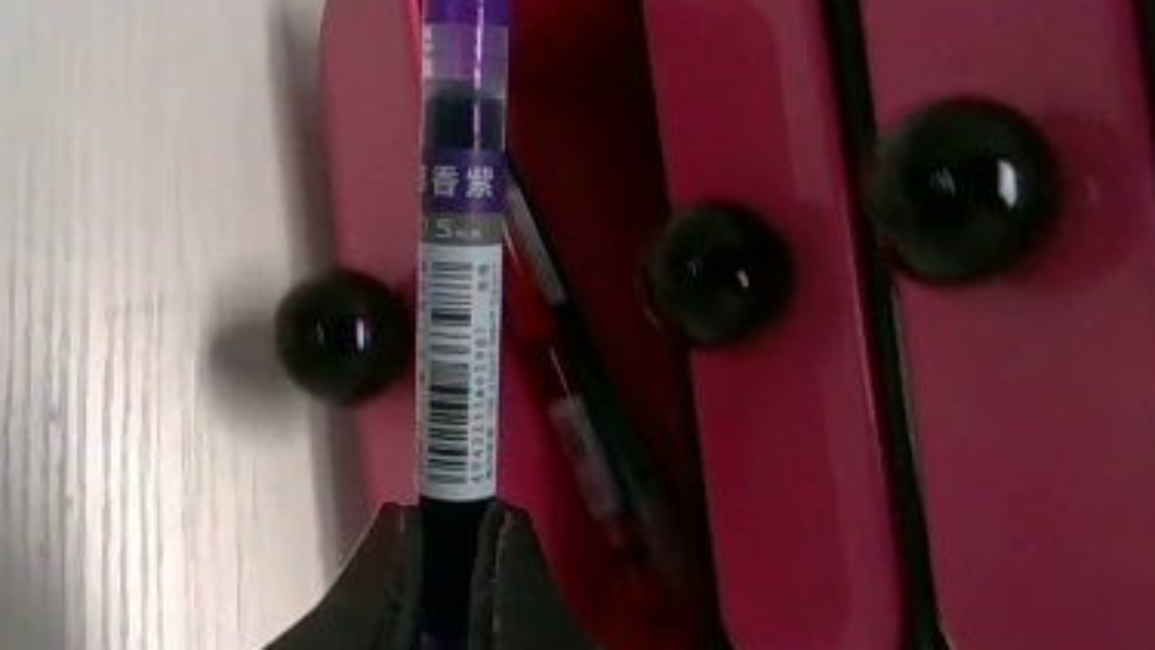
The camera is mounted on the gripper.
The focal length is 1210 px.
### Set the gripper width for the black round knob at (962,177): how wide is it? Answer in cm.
About 2.7 cm across.

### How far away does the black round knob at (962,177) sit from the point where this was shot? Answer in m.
I'd estimate 0.179 m.

